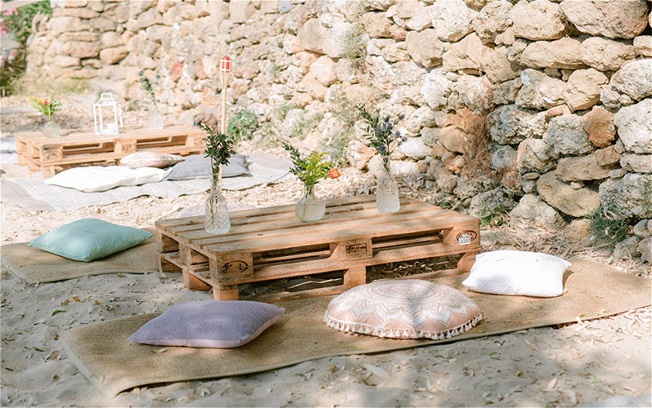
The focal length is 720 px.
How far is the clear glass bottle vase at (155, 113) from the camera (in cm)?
764.5
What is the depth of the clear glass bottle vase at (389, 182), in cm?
407.8
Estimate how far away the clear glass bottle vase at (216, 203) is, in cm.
371.7
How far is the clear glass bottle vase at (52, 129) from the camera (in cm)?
708.2
